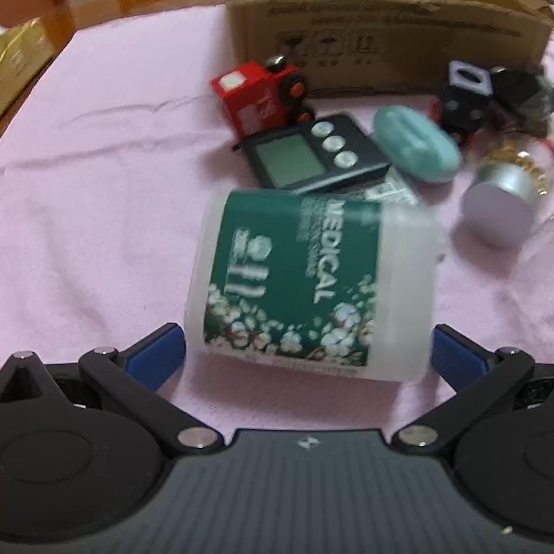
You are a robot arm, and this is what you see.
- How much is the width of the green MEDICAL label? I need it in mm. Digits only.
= 53
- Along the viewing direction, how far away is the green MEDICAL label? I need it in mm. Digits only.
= 116
